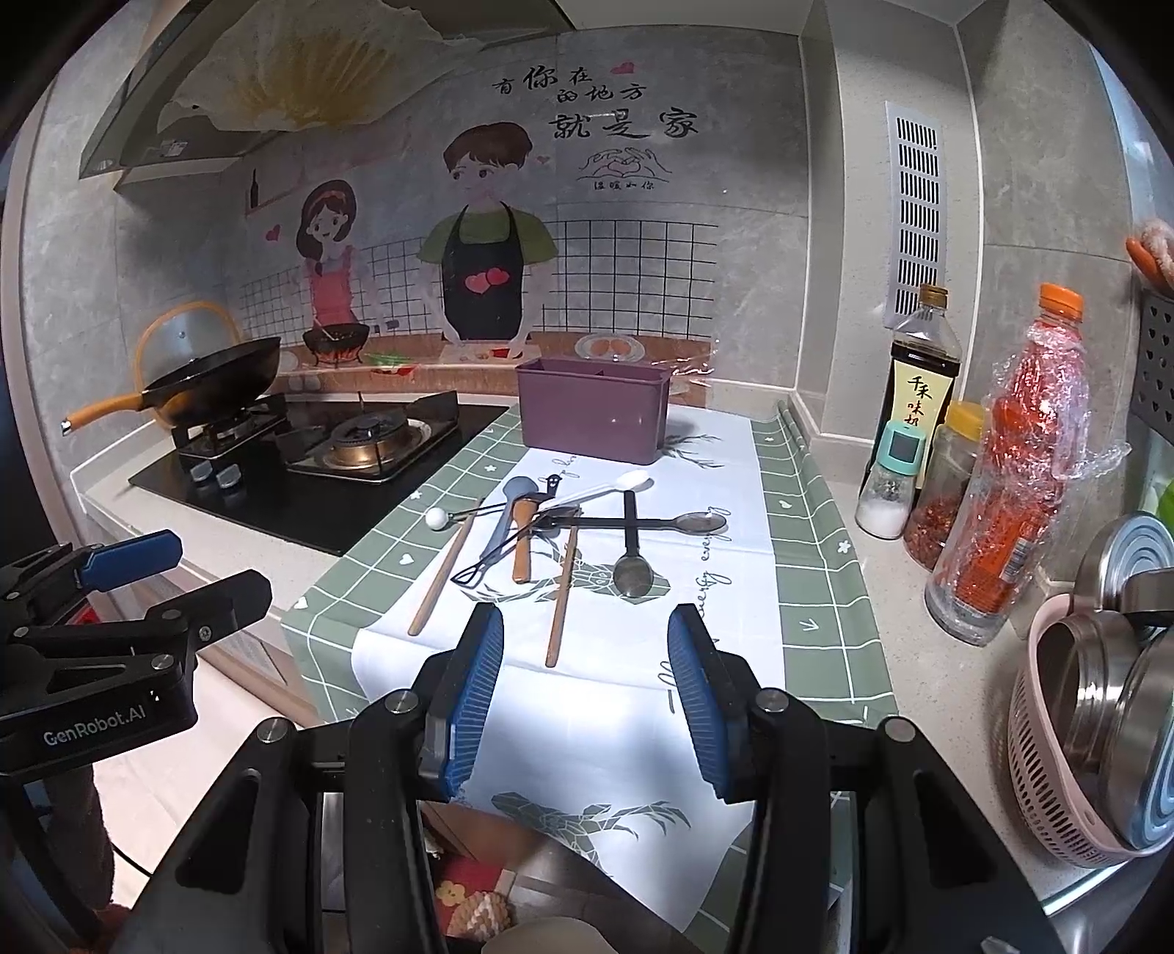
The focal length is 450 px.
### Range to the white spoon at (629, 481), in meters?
0.507 m.

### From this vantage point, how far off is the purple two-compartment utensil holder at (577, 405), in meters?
0.545 m.

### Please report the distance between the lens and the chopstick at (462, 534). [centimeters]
42.0 cm.

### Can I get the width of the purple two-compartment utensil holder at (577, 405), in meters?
0.187 m.

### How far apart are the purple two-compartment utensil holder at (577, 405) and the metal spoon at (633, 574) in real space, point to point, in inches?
10.0 in.

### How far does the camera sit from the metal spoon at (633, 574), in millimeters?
370 mm.

